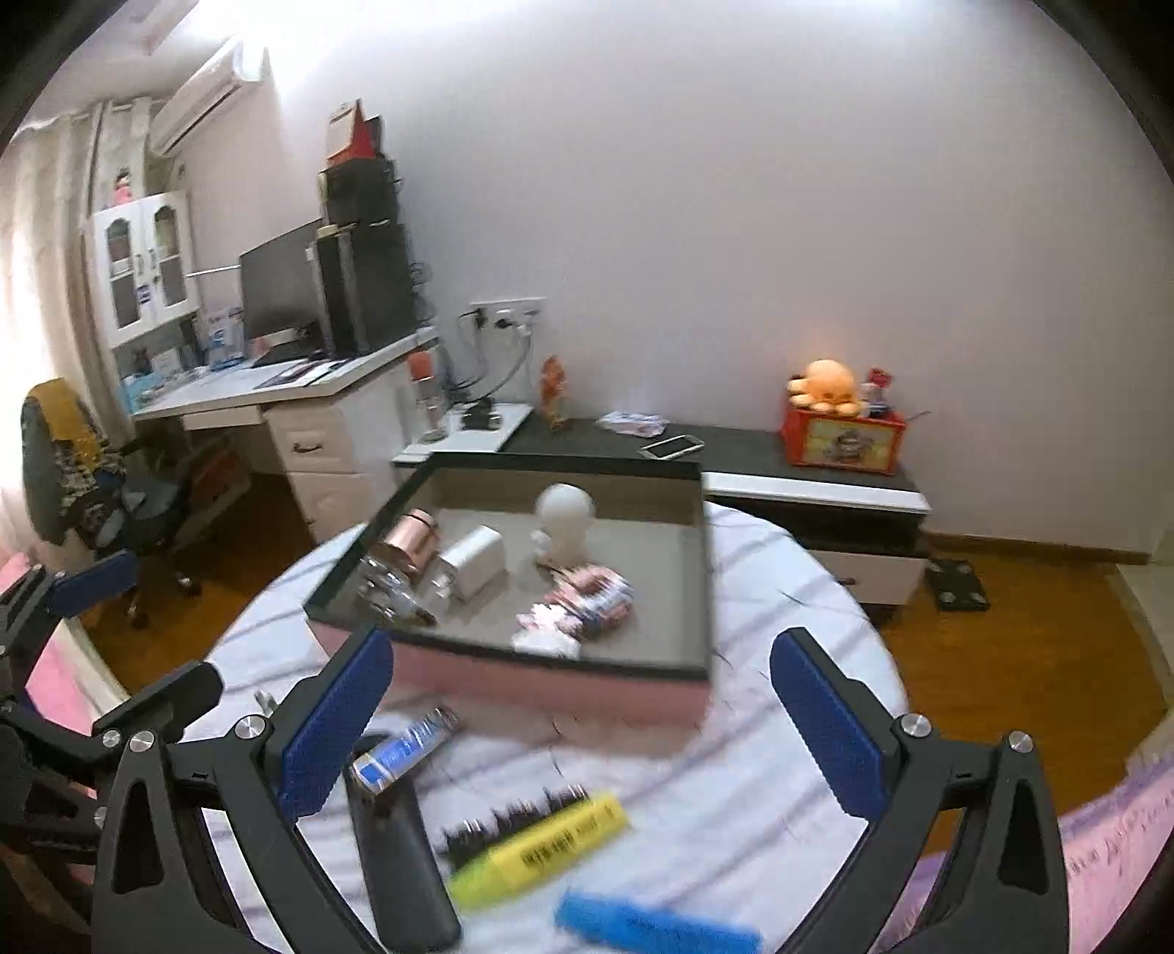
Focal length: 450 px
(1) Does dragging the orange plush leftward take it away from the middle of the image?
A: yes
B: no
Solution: B
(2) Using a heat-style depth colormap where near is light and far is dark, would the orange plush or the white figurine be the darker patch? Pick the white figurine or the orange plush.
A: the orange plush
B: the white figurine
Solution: A
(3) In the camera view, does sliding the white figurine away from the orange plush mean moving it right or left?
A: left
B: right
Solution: A
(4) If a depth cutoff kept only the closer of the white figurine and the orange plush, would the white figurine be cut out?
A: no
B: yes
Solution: A
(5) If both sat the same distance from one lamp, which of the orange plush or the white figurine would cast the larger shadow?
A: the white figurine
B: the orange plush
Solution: B
